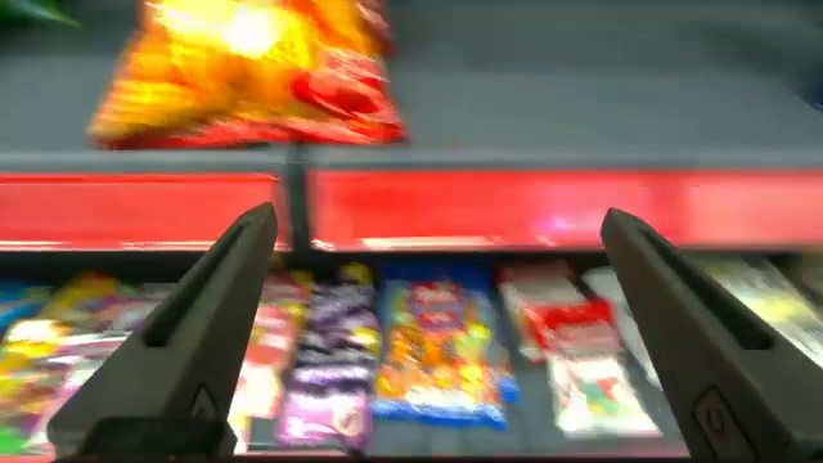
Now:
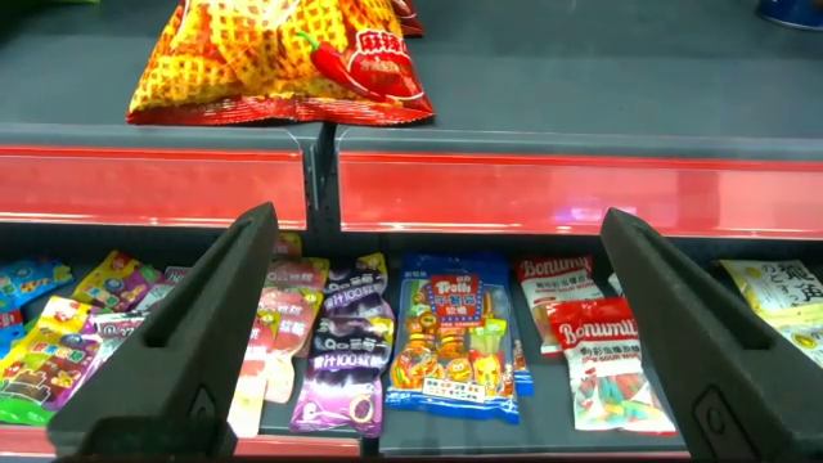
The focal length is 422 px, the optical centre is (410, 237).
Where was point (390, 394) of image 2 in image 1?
[375, 403]
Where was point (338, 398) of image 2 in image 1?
[324, 410]
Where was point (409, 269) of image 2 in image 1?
[392, 280]
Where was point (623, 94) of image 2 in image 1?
[593, 107]
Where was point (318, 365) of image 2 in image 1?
[303, 378]
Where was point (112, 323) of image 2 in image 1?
[87, 344]
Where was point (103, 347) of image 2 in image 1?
[80, 369]
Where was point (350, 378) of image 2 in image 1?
[335, 390]
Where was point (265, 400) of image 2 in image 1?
[251, 416]
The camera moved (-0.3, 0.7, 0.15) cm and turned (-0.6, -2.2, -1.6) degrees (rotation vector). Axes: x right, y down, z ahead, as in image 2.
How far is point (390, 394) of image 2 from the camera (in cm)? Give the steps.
Same point in image 1: (375, 403)
Lens distortion: small
Without the rotation = (375, 403) rotated by (0.6, 2.2, 1.6) degrees = (387, 397)
Parallax in x = 387 − 390 = -3 px, too small to triangulate
Depth by eye ≈ 51.8 cm
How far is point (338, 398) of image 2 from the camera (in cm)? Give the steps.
Same point in image 1: (324, 410)
Lens distortion: small
Without the rotation = (324, 410) rotated by (0.6, 2.2, 1.6) degrees = (336, 401)
Parallax in y = 401 − 398 = 3 px, too small to triangulate
Depth by eye ≈ 52.2 cm
